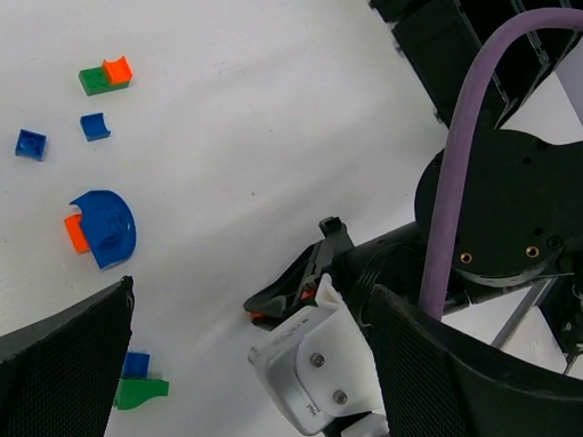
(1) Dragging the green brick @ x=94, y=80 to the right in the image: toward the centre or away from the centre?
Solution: Toward the centre
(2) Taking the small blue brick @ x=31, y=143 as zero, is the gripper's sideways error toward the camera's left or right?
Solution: Right
